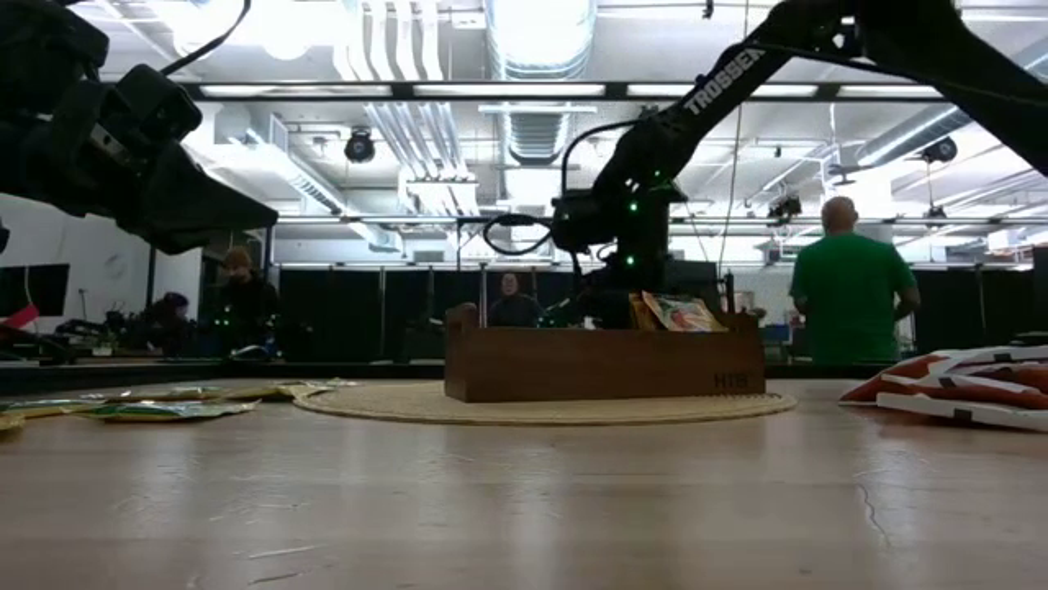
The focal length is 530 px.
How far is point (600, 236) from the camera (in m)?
0.625
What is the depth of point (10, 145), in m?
0.351
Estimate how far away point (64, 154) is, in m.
0.292
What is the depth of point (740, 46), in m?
0.541
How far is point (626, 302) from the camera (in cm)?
51.9
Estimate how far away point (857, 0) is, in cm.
46.6
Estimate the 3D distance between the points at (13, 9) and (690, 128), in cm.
55.7
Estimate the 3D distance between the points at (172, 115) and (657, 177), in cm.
45.2
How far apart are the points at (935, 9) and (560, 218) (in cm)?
38.3
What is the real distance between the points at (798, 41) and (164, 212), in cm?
56.9
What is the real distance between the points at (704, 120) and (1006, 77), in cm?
23.7
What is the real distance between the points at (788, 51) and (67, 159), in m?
0.591
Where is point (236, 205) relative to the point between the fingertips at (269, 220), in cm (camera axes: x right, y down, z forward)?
-1.8, -0.9, -1.2
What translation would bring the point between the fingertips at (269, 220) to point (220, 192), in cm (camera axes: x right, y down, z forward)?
-2.8, -1.8, -1.5
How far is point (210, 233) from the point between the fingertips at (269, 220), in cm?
4.3
